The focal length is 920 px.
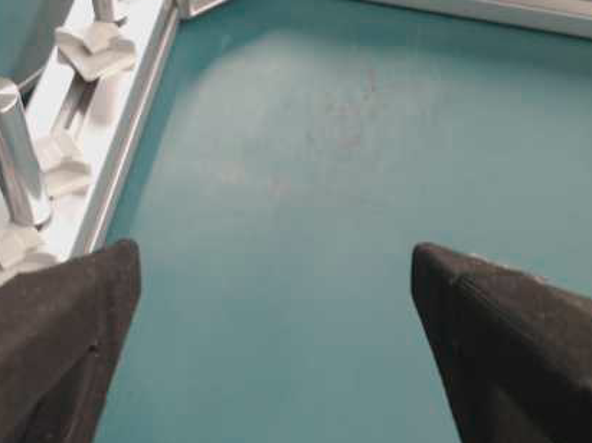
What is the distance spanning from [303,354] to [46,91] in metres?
0.114

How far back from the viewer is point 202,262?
0.290 metres

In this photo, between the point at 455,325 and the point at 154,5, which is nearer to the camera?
the point at 455,325

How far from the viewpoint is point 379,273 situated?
0.293 m

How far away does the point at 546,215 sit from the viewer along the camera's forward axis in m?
0.310

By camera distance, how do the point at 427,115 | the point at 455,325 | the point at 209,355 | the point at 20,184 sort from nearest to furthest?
the point at 455,325
the point at 20,184
the point at 209,355
the point at 427,115

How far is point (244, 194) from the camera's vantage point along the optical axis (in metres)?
0.305

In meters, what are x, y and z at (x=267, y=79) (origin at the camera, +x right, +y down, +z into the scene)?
(-0.010, -0.051, 0.332)

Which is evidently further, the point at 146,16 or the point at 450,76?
the point at 450,76

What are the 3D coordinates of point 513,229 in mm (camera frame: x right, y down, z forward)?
(72, 3, 306)

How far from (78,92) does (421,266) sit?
0.164m

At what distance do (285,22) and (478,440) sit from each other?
24.2cm

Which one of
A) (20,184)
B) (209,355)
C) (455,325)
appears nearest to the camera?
(455,325)

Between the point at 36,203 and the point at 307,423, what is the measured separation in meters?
0.099

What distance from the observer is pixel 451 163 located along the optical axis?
31.9cm

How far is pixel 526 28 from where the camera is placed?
0.355 meters

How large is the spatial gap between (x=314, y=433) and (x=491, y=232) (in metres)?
0.092

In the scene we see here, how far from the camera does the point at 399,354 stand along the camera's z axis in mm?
279

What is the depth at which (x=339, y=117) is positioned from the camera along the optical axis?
0.326 m

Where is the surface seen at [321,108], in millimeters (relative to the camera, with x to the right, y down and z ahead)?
(9, -40, 327)

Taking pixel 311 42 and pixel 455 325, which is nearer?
pixel 455 325

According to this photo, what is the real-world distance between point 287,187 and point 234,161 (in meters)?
0.021

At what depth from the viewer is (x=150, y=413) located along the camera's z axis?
0.262m
